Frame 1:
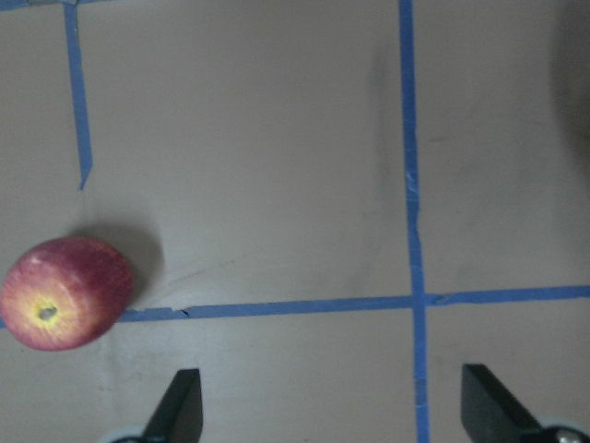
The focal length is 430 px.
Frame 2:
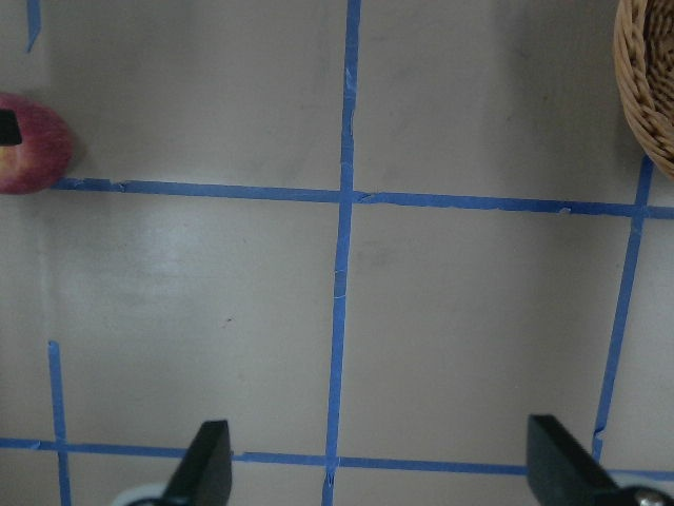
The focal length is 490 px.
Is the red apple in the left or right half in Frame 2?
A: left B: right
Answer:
A
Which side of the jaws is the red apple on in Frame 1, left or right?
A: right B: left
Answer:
B
